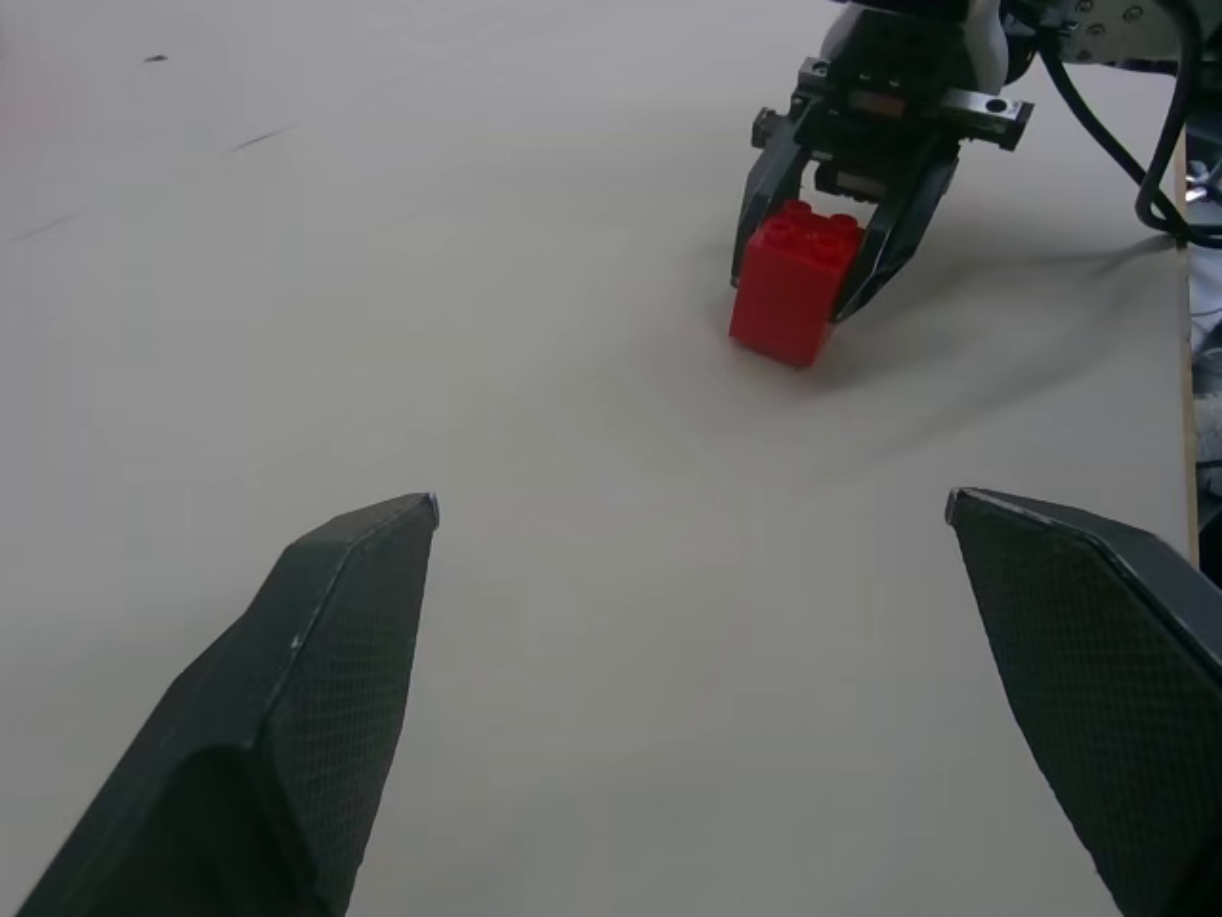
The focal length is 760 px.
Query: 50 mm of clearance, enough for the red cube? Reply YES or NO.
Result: YES
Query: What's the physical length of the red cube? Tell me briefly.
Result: close to 47 mm
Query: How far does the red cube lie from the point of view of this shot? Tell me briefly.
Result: It's roughly 236 mm from the lens.
